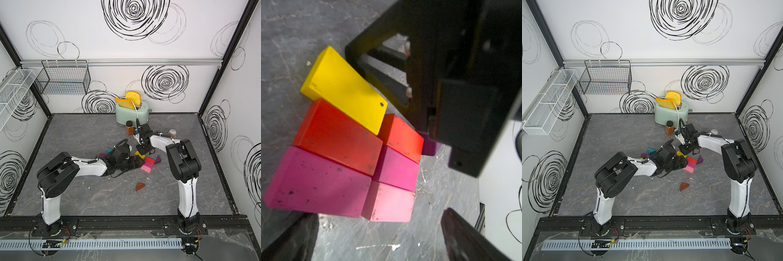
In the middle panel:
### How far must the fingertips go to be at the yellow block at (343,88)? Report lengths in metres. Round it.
0.08m away.

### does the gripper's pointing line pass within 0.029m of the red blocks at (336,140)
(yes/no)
no

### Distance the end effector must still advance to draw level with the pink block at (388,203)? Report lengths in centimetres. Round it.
The pink block at (388,203) is 3cm ahead.

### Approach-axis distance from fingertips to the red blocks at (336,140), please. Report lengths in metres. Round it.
Around 0.02m forward.

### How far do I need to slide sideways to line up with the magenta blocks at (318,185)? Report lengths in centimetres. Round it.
Roughly 3cm to the left.

